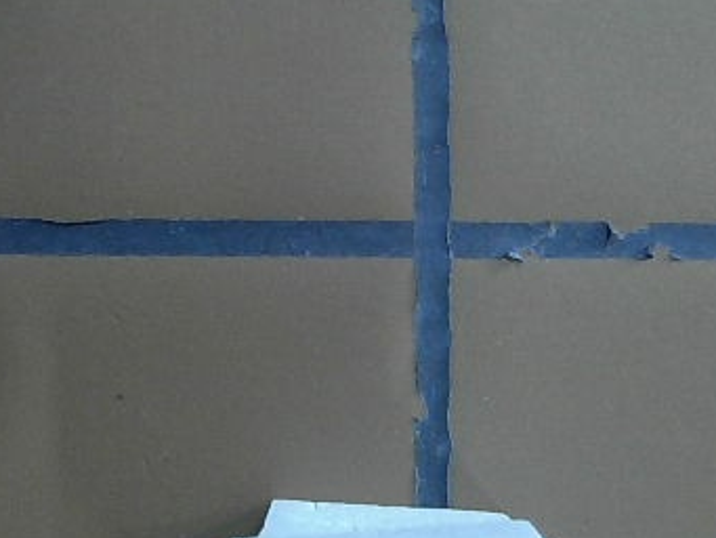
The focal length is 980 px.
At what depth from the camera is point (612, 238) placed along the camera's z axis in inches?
10.33

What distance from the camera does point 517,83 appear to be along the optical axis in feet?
0.87

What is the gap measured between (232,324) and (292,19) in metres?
0.08

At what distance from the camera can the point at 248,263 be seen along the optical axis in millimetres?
259

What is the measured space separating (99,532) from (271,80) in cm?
12.7

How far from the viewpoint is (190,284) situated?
258 millimetres

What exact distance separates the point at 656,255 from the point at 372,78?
90mm

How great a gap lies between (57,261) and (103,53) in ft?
0.19

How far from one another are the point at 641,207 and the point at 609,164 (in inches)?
0.55

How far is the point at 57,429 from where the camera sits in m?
0.26

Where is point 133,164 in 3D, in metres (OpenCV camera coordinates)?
(-0.060, -0.028, 0.259)

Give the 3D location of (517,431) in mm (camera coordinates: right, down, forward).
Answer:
(42, 43, 259)

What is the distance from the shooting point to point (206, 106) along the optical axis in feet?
0.85

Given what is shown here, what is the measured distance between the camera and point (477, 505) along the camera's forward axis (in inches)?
10.12

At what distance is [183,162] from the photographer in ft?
0.85

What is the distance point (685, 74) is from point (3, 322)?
0.19 meters

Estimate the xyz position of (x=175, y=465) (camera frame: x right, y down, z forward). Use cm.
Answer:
(-4.8, 5.1, 25.5)

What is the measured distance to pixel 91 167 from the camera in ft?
0.85
